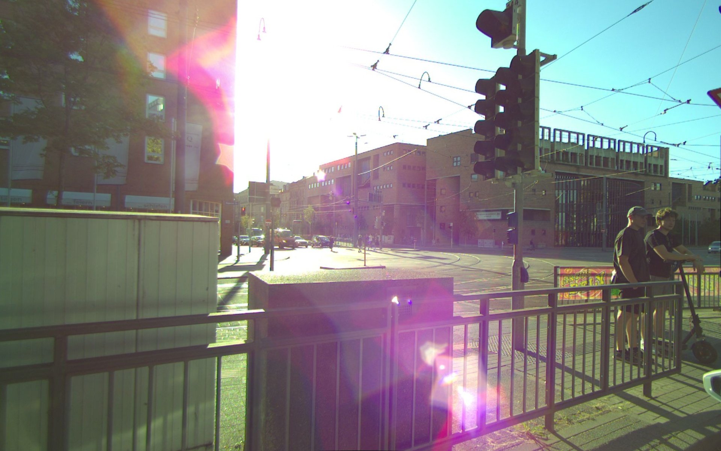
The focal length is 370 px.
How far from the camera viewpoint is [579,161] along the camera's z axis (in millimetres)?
67176

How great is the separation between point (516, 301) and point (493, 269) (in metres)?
7.92

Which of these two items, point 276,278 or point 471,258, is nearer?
point 276,278

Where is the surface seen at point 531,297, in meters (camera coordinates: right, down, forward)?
(4.29, 1.69, 9.44)

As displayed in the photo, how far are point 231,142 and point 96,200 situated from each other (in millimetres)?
9217

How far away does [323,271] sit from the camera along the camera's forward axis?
47.1 ft

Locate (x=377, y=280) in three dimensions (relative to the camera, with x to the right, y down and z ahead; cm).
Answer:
(46, 166, 1207)

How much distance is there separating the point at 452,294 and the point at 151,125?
11.4 m

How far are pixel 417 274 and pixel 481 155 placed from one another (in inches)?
367

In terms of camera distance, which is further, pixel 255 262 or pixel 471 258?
pixel 471 258

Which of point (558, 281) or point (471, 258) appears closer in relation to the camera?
point (558, 281)

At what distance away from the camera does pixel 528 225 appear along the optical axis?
204 ft

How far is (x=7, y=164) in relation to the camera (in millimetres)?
17909

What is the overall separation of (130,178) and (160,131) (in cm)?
1434

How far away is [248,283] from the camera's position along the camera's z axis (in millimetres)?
10975

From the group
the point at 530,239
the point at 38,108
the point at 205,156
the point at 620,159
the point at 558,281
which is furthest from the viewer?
the point at 620,159

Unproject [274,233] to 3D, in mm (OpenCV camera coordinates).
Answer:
(-11303, 589, 46998)

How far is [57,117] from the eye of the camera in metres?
12.2

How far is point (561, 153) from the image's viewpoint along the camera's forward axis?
220 ft

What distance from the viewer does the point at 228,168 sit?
2722 cm

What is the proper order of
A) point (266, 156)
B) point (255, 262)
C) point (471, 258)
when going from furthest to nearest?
point (266, 156) → point (471, 258) → point (255, 262)

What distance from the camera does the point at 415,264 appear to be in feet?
61.3

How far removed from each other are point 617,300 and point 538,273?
37.6ft
